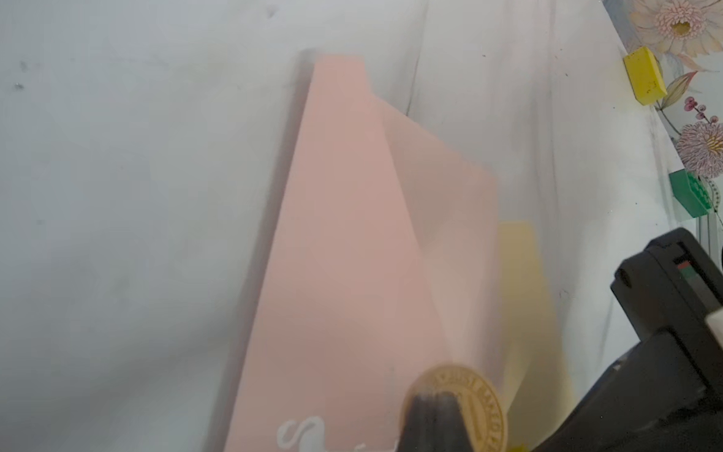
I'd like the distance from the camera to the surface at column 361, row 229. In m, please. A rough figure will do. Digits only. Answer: 0.15
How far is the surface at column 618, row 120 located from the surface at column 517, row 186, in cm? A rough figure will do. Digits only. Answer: 25
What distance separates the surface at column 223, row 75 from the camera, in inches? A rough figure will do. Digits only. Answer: 5
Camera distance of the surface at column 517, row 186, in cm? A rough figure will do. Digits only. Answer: 23
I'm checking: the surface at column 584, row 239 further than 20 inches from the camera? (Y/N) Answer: N
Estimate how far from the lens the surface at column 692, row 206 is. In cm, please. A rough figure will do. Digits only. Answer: 44
